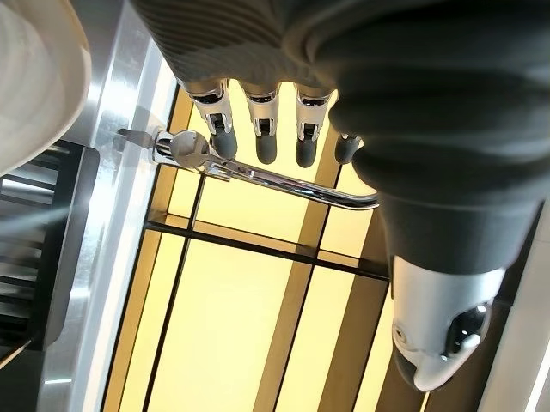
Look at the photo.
Question: How far off is the point at (x=406, y=371) from whoever took this picture?
Answer: about 8.2 cm

Question: What's the range from the camera to the point at (x=423, y=303)?
Answer: about 7.0 cm

Question: Work out how far the point at (x=385, y=141) is from the camera's viewpoint.
Answer: about 5.6 cm

Question: Need the farther of the point at (x=23, y=109) and the point at (x=513, y=162) from the camera.
Answer: the point at (x=23, y=109)

Question: Can you estimate how far the point at (x=385, y=141) is from the point at (x=406, y=371)?
Answer: about 6.9 cm

